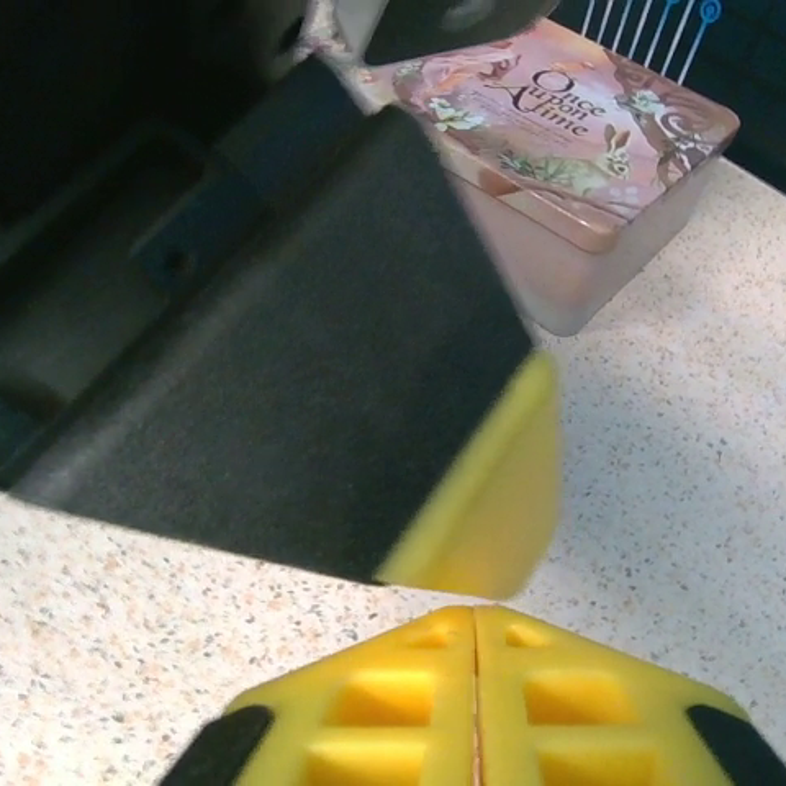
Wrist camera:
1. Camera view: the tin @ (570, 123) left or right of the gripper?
Right.
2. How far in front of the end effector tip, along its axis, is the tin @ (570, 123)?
About 35 cm.
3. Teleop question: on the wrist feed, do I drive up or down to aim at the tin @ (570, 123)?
Up.
